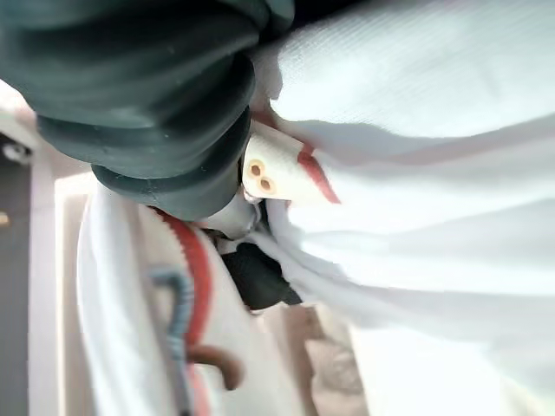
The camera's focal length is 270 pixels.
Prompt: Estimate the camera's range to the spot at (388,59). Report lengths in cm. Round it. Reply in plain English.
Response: It's roughly 5 cm from the lens.

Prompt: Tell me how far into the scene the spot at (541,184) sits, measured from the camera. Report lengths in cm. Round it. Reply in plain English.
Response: Close to 6 cm.

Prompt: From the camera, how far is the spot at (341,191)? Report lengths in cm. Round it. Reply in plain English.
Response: It's 7 cm away.

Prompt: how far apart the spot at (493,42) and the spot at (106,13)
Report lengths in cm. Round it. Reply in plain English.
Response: That's roughly 6 cm.

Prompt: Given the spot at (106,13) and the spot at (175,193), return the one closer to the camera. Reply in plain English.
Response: The spot at (106,13) is closest.

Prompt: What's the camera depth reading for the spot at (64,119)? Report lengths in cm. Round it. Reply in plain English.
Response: Roughly 5 cm from the viewpoint.

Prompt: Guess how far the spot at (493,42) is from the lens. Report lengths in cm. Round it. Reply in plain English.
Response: 5 cm, roughly.

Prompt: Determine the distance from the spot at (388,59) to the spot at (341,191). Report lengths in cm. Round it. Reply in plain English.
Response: Somewhere around 3 cm.

